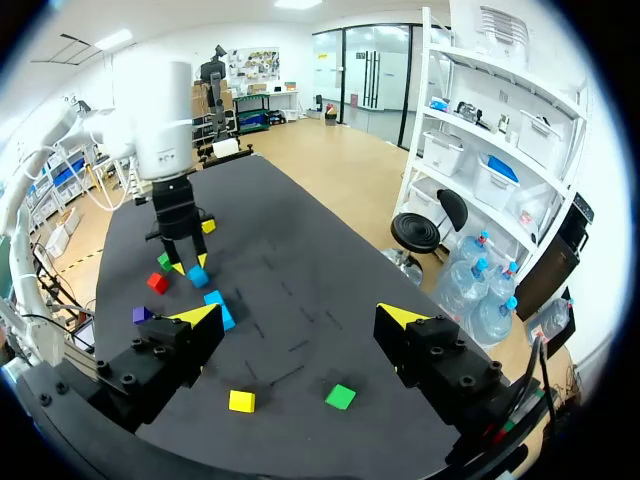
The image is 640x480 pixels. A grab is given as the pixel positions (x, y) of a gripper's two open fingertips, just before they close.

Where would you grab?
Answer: [[323, 389], [355, 405]]

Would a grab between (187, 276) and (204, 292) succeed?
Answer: Yes

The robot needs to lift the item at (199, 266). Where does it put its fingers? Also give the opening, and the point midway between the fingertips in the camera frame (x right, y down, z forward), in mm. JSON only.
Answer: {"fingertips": [[185, 280], [216, 253]], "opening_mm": 88, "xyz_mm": [-207, 65, 377]}

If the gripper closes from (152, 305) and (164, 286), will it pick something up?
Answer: No

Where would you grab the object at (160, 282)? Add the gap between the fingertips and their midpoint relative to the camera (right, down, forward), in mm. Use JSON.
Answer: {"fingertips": [[149, 298], [168, 273]], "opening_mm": 74, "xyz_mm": [-315, 113, 362]}

